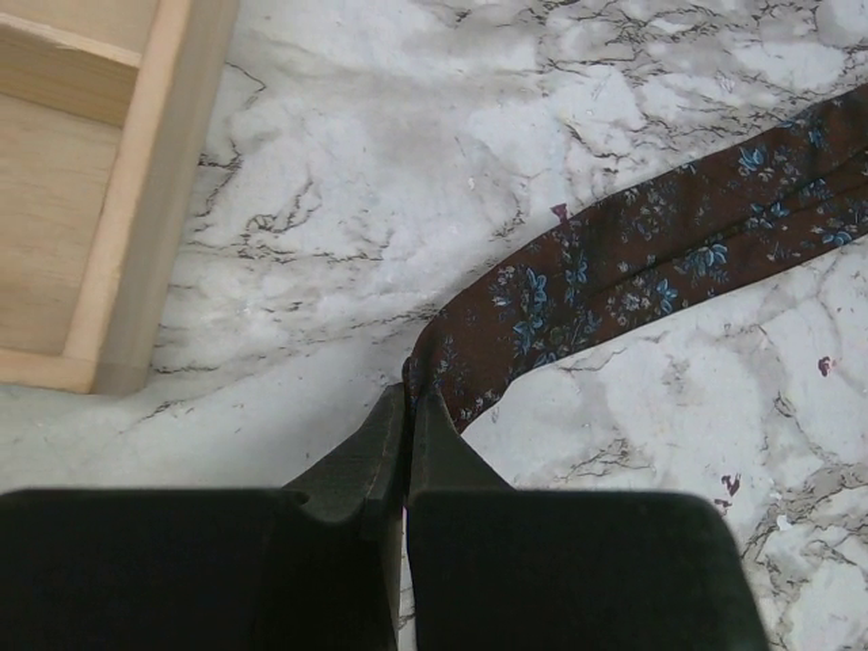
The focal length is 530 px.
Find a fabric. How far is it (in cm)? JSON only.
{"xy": [746, 213], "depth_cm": 23.2}
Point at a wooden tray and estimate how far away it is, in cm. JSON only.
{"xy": [110, 80], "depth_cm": 13.4}
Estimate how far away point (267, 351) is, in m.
0.171
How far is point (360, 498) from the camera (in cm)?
7.4
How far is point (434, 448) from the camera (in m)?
0.098
